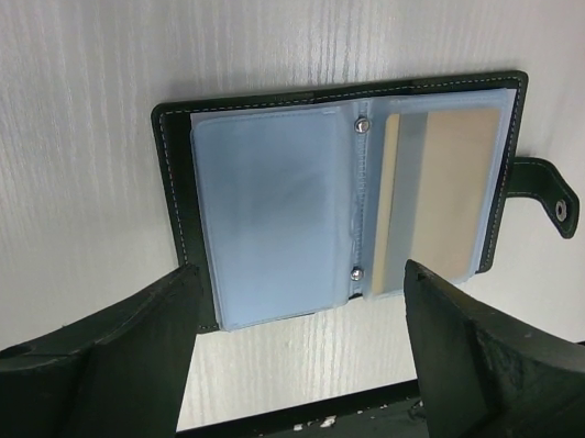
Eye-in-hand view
Input: Report the depth value at the point at (17, 124).
Output: That's 141 millimetres.
Input: need distance the point at (17, 124) to the point at (455, 425)
Output: Just about 156 millimetres.
Input: Is it the point at (187, 372) or the point at (455, 425) that's farther from the camera?
Output: The point at (187, 372) is deeper.
Input: Tell me the distance from the camera to the point at (580, 349).
Output: Roughly 76 millimetres from the viewpoint.
